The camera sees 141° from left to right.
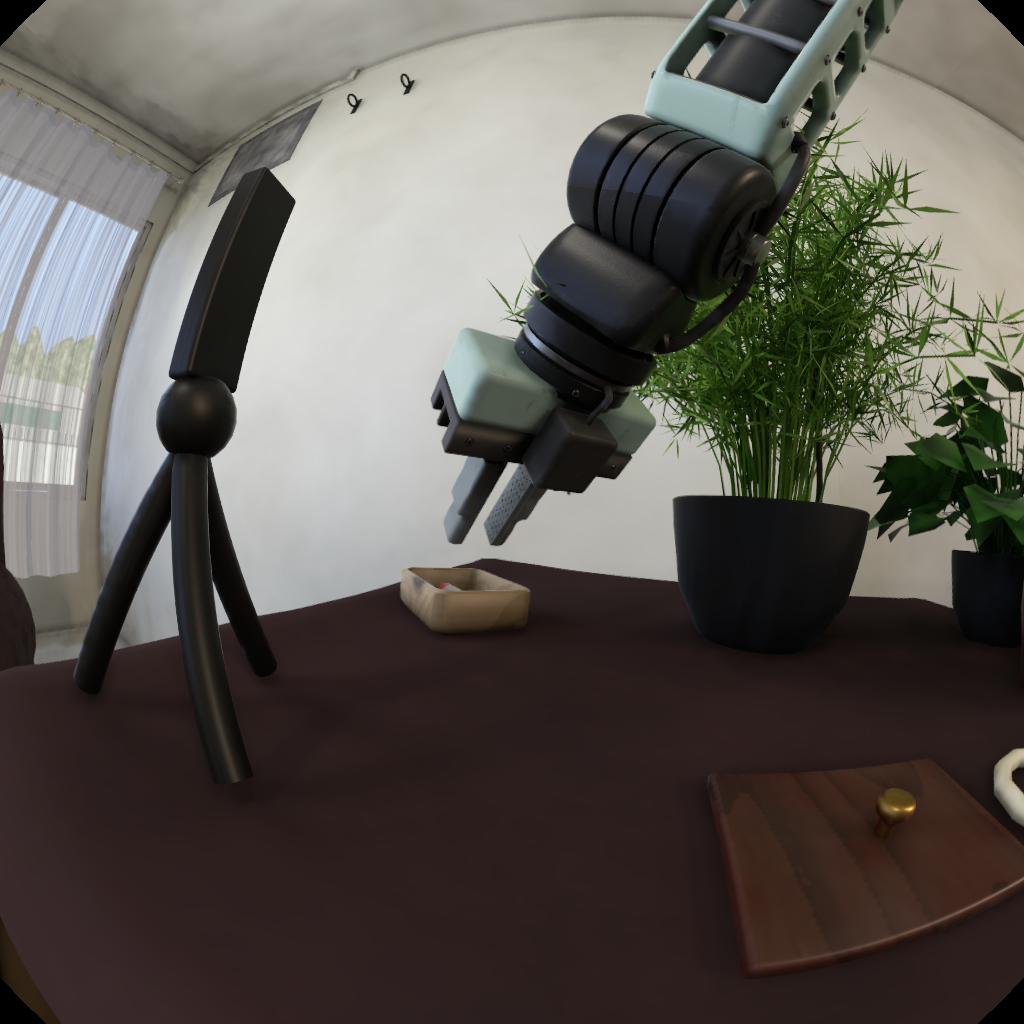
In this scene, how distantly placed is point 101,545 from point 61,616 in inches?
16.73

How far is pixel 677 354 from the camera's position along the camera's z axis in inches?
13.58

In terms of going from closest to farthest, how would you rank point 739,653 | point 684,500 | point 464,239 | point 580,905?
point 580,905 → point 739,653 → point 684,500 → point 464,239

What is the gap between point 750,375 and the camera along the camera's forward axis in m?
0.231

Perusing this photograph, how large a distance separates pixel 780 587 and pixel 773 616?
20 mm

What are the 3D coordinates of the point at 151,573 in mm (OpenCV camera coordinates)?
(-1351, 230, 1141)

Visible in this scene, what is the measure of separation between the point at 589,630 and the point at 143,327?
7.307ft

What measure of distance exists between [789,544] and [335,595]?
0.890 metres

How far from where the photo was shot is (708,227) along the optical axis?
0.367ft

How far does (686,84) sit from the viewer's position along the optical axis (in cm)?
9.4

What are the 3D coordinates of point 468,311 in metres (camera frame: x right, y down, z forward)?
(-0.091, -0.419, 0.801)

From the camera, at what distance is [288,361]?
0.939 meters

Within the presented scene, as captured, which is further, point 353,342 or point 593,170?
point 353,342

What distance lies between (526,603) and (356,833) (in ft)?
0.672

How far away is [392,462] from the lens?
839 millimetres

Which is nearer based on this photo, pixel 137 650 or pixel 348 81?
pixel 137 650

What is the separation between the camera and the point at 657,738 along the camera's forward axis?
0.135 meters

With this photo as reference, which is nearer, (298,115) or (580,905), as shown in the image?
(580,905)

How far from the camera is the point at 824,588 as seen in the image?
205 mm

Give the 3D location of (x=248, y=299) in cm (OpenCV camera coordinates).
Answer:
(-8.7, -7.0, 10.6)

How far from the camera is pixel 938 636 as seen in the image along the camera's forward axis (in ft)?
0.748

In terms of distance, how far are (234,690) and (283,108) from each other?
2466mm

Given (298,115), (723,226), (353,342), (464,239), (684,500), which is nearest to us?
(723,226)
